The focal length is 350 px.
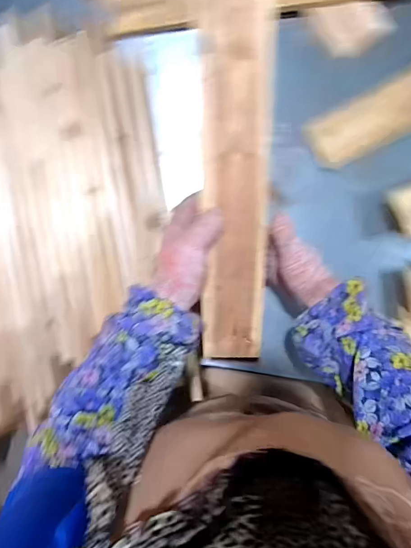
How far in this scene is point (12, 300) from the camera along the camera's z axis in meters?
0.526

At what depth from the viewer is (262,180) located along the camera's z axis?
0.414 meters

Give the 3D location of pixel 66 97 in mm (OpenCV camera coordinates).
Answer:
(-204, -256, 508)

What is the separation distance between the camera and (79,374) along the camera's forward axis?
1.270ft

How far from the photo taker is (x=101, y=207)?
521mm

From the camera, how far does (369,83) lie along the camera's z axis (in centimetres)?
66.3

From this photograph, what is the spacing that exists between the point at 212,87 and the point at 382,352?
34.3 cm

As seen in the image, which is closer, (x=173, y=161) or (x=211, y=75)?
(x=211, y=75)

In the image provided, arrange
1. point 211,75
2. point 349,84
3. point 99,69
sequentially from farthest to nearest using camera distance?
point 349,84, point 99,69, point 211,75

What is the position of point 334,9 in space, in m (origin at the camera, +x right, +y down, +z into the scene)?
(0.205, -0.424, 0.583)

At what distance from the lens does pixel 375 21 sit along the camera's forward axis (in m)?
0.576

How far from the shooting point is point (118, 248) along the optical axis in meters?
0.523

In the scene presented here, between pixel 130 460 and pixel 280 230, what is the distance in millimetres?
295

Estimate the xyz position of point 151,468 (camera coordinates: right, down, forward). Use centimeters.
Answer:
(-4.2, 14.8, 26.4)

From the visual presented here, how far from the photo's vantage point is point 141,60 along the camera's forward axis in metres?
0.516

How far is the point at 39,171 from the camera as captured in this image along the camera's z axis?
0.515 m

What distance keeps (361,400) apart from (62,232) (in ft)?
1.497

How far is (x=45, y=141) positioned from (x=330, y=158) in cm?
44.1

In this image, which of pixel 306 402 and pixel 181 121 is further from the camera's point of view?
pixel 306 402

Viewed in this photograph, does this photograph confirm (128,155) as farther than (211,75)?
Yes

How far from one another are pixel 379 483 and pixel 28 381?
486 mm

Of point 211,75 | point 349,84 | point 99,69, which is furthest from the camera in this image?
point 349,84

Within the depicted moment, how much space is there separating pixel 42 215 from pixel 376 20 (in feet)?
1.979
